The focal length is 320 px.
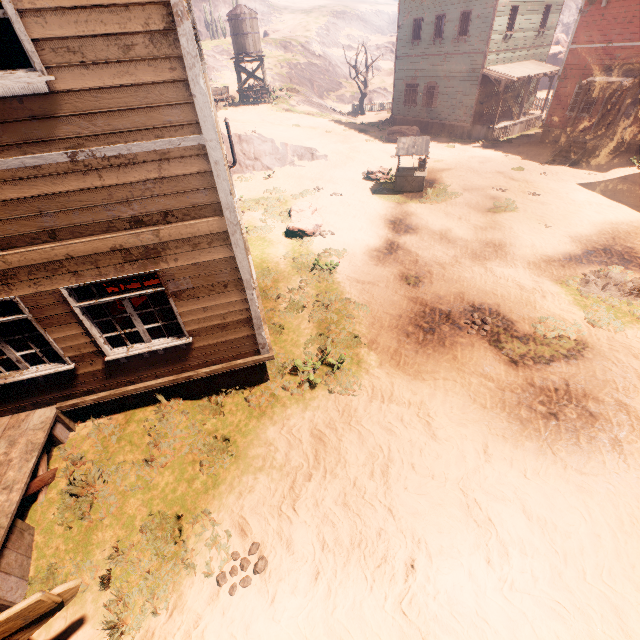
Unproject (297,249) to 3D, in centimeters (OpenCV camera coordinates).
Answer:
(-87, -272, 1234)

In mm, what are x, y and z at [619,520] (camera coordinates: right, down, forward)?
(4592, 3074, 4906)

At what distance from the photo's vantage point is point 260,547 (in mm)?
4949

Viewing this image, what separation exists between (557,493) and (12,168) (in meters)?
8.98

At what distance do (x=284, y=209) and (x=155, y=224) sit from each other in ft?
38.5

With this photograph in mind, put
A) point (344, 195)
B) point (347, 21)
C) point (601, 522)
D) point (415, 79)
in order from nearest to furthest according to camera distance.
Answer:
point (601, 522) < point (344, 195) < point (415, 79) < point (347, 21)

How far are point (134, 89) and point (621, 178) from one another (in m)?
20.6

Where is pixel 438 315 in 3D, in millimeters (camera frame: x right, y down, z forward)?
(3278, -124, 8852)

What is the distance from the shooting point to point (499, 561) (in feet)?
15.2

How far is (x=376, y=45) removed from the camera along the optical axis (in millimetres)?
59094

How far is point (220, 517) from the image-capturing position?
5.30 metres

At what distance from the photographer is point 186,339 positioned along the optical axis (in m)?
5.89

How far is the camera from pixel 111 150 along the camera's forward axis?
12.9ft

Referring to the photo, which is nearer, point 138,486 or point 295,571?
point 295,571

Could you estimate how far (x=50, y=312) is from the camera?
4953mm

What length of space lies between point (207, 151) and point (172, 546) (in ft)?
19.0

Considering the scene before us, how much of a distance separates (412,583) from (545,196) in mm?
16305

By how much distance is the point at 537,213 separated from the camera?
13.1 metres

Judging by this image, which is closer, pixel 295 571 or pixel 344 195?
pixel 295 571

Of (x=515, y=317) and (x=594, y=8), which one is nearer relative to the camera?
(x=515, y=317)

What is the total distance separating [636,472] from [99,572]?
8775 mm

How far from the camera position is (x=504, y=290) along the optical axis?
949 cm

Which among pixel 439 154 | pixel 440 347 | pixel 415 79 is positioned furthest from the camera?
pixel 415 79
